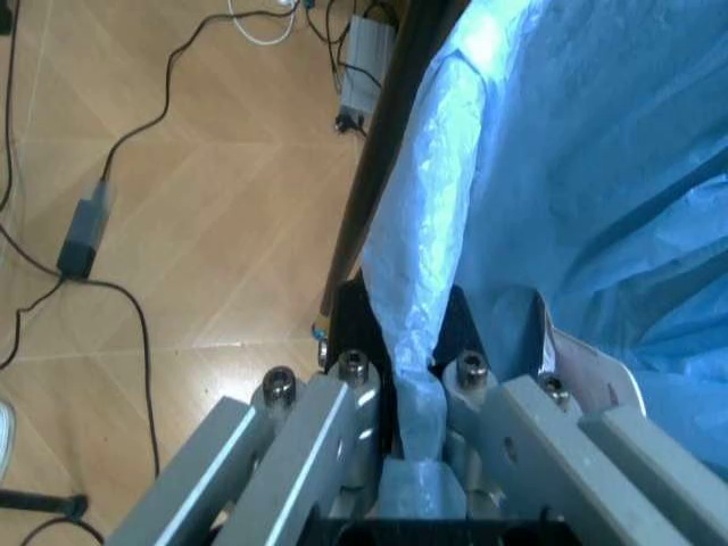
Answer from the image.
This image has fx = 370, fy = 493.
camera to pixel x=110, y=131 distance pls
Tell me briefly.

Roughly 900 millimetres.

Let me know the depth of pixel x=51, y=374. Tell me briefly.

736 millimetres, roughly.

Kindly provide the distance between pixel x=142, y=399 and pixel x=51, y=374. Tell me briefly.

Estimated: 180 millimetres.

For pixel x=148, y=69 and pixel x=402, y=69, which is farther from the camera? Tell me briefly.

Pixel x=148, y=69, by depth.

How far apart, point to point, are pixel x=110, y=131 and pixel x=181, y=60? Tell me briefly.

About 231 millimetres, straight-line.

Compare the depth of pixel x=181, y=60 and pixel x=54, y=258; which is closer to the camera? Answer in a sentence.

The closer one is pixel x=54, y=258.

